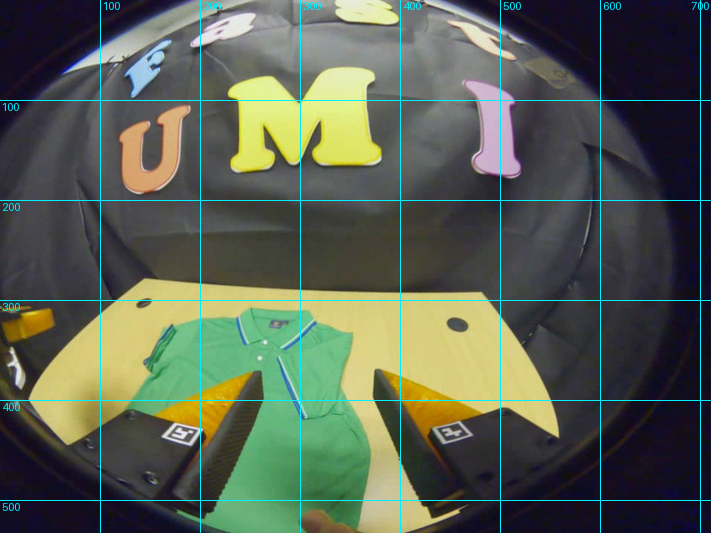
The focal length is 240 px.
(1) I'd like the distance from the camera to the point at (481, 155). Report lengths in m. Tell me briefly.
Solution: About 0.442 metres.
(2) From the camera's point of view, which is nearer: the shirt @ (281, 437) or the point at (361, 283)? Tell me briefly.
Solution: The shirt @ (281, 437) is nearer the lens.
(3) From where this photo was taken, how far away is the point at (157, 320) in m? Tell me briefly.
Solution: Around 0.416 metres.
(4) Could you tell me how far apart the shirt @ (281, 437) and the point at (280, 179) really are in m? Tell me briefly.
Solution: It comes to 0.562 metres.
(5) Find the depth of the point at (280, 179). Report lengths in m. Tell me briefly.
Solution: It's 0.490 metres away.
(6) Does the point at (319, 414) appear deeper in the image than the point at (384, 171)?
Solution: no
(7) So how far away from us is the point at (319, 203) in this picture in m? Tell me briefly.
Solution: The depth is 0.511 metres.
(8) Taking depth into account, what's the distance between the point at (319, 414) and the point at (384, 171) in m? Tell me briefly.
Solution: Straight line: 0.529 metres.
